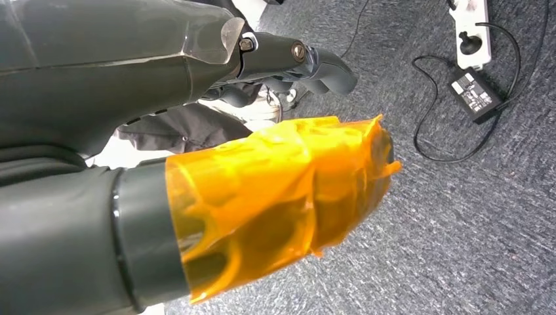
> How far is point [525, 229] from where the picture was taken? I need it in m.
0.429 m.
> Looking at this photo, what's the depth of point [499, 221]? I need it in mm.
455 mm.
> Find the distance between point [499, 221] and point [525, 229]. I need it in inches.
1.3 in.
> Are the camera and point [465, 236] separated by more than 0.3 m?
Yes.
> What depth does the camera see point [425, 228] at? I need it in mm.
540 mm.
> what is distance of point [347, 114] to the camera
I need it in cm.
77.2 cm.
